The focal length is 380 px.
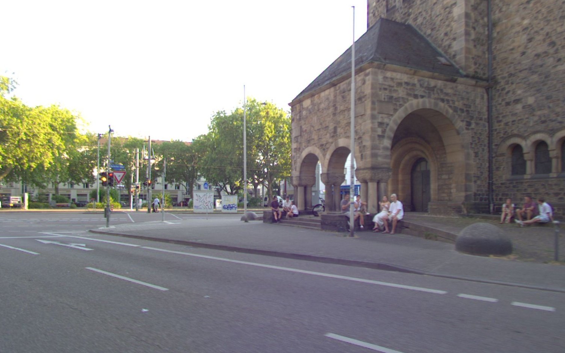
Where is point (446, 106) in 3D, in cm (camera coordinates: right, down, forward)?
(738, -306, 1743)

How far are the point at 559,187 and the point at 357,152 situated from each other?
822 cm

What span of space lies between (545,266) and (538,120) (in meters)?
10.9

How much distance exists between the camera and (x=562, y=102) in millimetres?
15907

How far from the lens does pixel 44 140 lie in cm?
5420

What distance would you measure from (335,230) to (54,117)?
194 feet

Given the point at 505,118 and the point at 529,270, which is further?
the point at 505,118

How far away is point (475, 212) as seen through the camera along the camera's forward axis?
57.8 feet

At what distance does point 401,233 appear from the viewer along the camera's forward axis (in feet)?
45.0

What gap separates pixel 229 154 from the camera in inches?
2724

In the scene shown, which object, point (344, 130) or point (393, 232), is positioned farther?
point (344, 130)

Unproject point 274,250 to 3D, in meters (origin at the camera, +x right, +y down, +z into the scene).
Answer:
(-0.23, 2.05, 10.63)

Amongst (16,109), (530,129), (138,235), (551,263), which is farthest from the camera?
(16,109)

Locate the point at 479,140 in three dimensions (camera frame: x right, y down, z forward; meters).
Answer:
(9.19, -1.60, 18.15)

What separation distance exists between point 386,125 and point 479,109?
574 cm

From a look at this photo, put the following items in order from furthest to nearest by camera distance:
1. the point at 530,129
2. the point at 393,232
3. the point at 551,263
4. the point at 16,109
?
1. the point at 16,109
2. the point at 530,129
3. the point at 393,232
4. the point at 551,263

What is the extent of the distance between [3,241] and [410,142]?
1927 cm

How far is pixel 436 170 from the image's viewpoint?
19.3 metres

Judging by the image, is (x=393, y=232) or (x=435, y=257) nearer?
(x=435, y=257)

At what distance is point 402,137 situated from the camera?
68.2 ft

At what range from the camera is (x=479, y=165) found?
1807 cm

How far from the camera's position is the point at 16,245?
464 inches

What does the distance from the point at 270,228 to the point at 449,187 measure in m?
8.86
